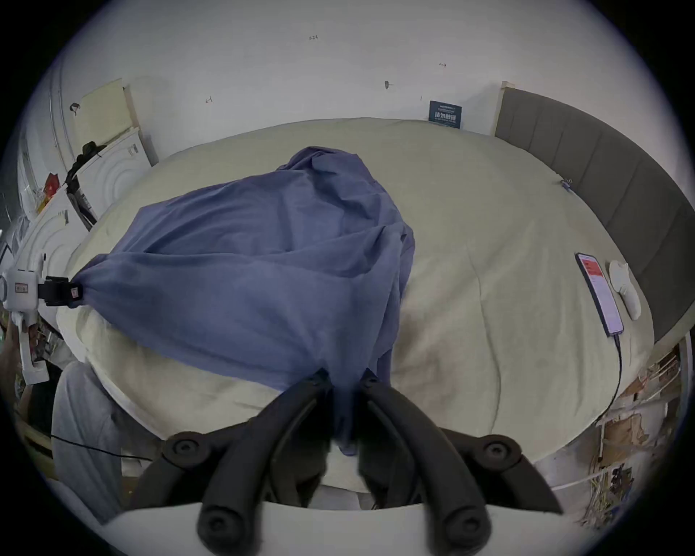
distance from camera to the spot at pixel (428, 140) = 49.9 cm.
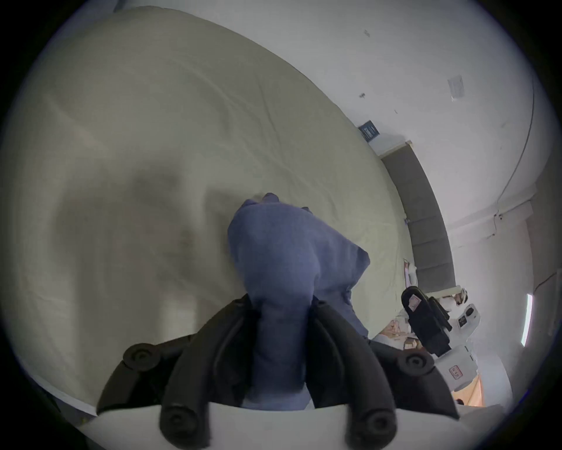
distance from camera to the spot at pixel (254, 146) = 21.3 cm.
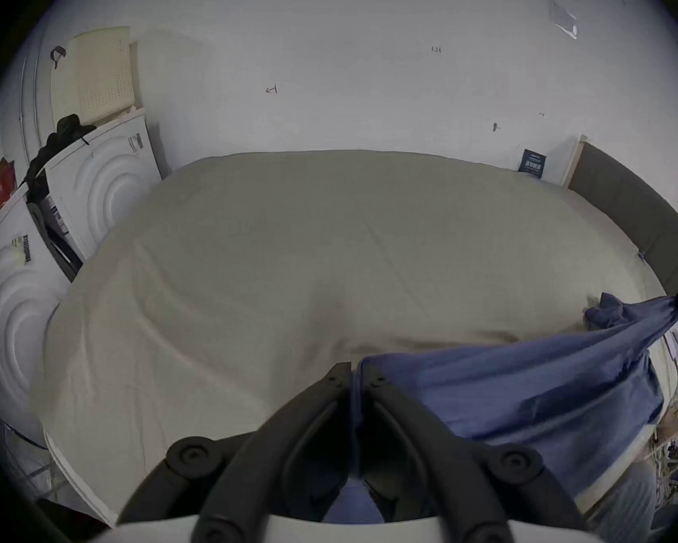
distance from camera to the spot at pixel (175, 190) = 61.5 cm.
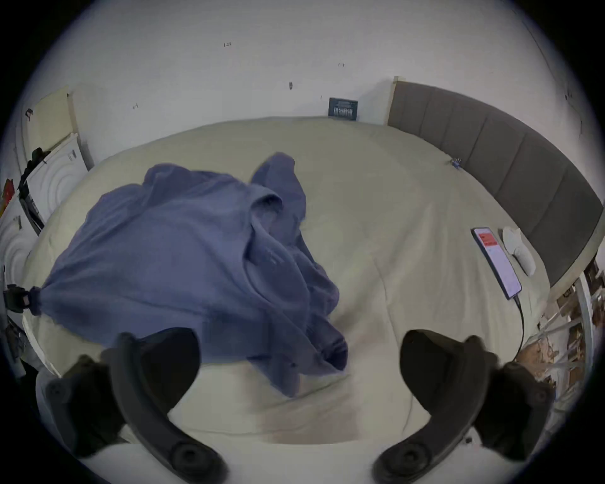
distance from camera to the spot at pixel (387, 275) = 19.3 cm.
